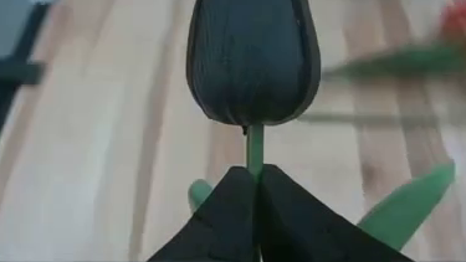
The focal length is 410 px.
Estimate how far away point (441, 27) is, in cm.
40.3
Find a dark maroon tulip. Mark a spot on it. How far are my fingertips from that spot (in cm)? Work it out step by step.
Where the fingertips would meet: pixel (252, 180), depth ≈ 10.9 cm
Dark maroon tulip: pixel (252, 42), depth ≈ 9.7 cm
Ahead = object depth − fingertip depth = 9.7 − 10.9 = -1.2 cm
Right of the fingertips ≈ -0.1 cm
Down from the fingertips ≈ -3.5 cm
Distance = √(ahead² + right² + down²) = √((-1.2)² + (-0.1)² + (-3.5)²) = 3.7 cm
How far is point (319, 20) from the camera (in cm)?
43.9
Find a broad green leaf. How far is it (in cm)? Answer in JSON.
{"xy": [438, 57], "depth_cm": 37.8}
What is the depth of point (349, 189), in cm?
33.8
